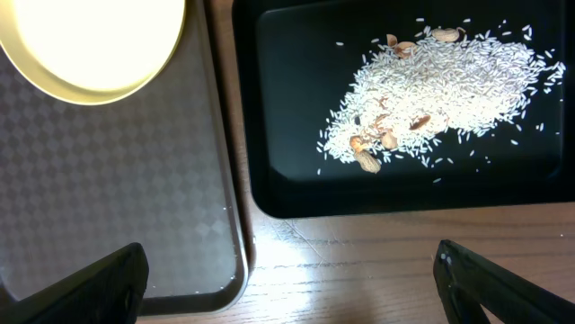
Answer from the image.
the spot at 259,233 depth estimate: 11.2 in
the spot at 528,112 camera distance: 9.5 in
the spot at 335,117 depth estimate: 10.2 in
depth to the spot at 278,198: 10.8 in
